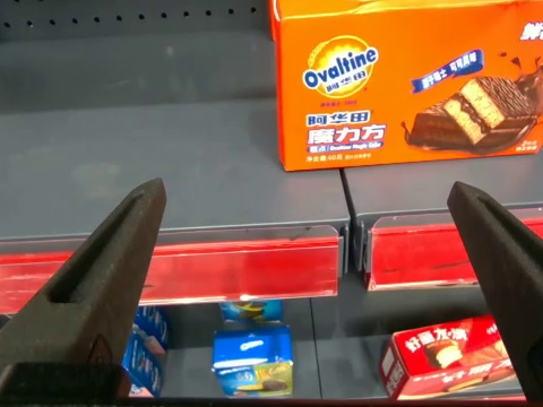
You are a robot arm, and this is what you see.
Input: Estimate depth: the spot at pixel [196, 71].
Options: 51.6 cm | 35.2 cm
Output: 35.2 cm
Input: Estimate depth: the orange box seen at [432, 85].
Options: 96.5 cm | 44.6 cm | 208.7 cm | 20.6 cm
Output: 20.6 cm
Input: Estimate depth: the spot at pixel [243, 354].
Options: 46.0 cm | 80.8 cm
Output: 46.0 cm
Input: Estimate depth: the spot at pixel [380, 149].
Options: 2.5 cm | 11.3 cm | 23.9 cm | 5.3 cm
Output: 23.9 cm
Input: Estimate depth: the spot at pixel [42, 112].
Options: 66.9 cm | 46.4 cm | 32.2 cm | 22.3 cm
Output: 32.2 cm
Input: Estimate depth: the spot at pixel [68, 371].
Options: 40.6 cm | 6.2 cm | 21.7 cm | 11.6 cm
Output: 6.2 cm
